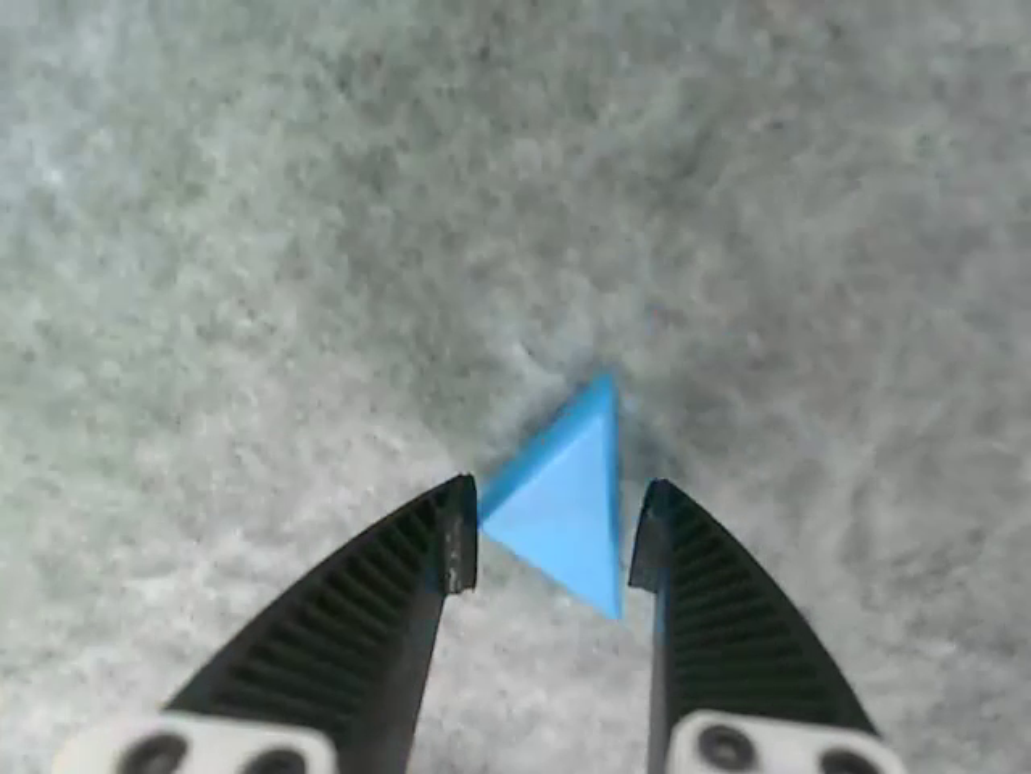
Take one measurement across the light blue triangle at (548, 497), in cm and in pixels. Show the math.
Actual size ≈ 2.5 cm
Edge pixels: (478, 499), (618, 496)
Size in the image = √((618 - 478)² + (499 - 496)²) = 140 px
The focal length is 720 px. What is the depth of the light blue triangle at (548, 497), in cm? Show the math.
Depth = focal length · actual size / size in the image = 720 · 2.5 / 140 = 12.9 cm
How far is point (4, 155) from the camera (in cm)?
10.9
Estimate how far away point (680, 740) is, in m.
0.073
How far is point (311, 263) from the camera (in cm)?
11.4
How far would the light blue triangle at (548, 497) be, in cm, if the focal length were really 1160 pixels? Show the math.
Depth = focal length · actual size / size in the image = 1160 · 2.5 / 140 = 20.7 cm
